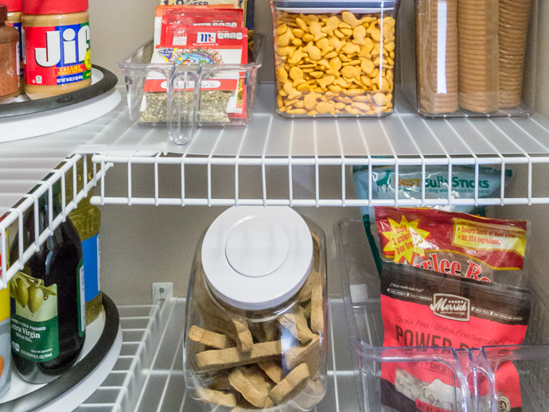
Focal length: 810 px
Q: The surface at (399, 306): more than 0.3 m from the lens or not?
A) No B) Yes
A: B)
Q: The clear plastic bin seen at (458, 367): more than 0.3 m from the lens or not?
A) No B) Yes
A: B)
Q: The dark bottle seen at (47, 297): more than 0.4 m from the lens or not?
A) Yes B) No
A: A)
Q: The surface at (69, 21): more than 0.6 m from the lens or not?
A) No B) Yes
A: B)
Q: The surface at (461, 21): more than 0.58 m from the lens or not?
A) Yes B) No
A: A)
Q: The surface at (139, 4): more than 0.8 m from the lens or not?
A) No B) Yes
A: B)
